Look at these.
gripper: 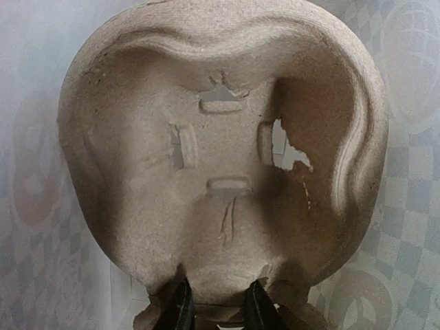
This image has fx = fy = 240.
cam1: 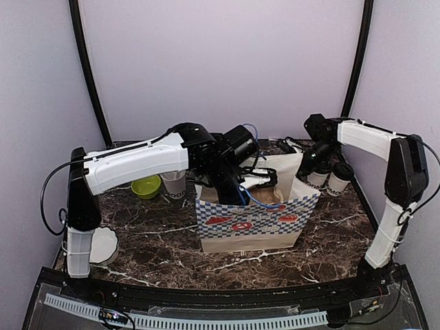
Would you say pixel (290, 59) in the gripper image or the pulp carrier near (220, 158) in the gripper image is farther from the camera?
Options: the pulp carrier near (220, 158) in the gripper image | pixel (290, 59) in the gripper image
the pulp carrier near (220, 158) in the gripper image
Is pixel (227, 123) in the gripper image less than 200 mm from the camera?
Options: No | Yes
Yes
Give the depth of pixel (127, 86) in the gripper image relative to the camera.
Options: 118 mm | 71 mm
71 mm
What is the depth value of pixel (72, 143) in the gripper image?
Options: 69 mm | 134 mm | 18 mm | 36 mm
69 mm
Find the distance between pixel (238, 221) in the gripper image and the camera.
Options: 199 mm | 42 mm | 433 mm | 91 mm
91 mm
